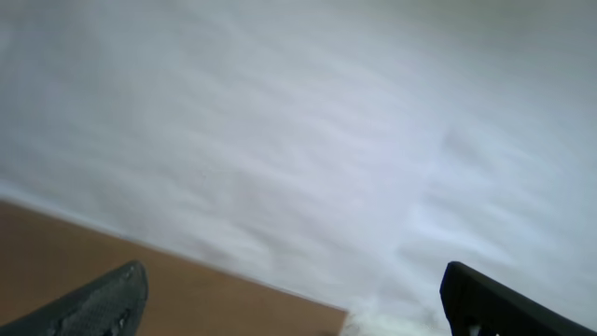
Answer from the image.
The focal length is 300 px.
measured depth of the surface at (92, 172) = 621mm
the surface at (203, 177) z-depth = 630mm
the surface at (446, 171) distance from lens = 653mm
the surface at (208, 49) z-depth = 608mm
